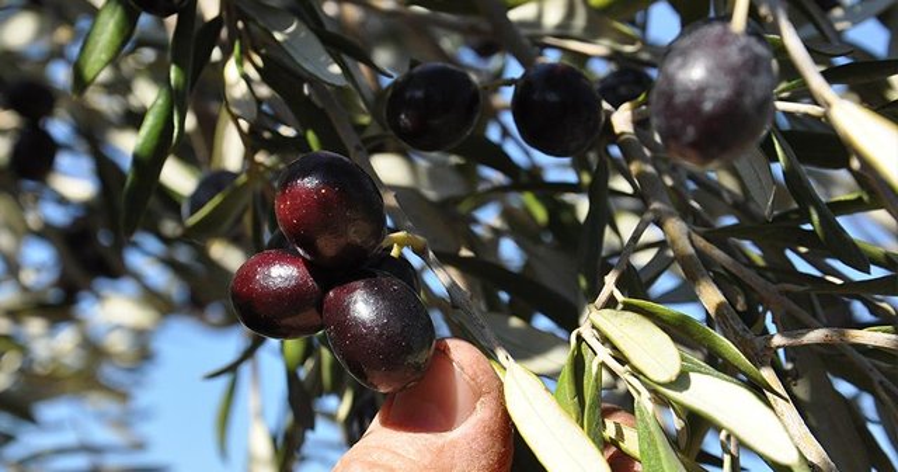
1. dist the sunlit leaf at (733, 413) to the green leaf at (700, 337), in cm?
3.8 cm
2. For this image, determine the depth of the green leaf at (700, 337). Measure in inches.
15.2 in
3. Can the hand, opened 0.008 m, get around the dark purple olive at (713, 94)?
no
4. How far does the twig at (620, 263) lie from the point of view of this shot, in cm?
41.5 cm
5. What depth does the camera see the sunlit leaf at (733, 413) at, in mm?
349 mm
